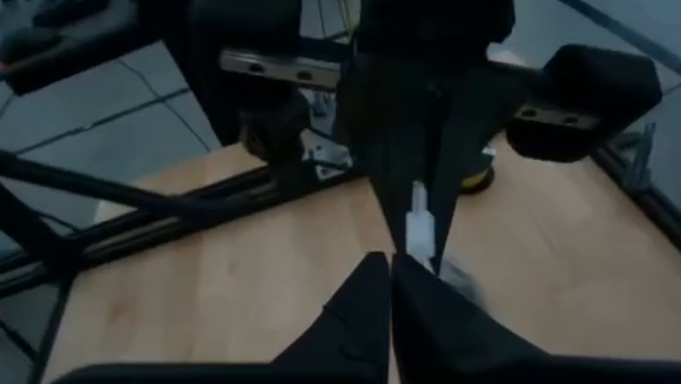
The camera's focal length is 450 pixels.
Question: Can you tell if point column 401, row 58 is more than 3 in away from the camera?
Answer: Yes

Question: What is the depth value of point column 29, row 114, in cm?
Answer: Roughly 310.8 cm from the viewpoint.

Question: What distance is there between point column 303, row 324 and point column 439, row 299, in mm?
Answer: Roughly 440 mm.

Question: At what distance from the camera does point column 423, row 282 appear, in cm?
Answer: Depth: 8.4 cm.

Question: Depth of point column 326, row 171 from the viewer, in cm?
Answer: Point column 326, row 171 sits about 63.1 cm away.

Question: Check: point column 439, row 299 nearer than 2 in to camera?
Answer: No

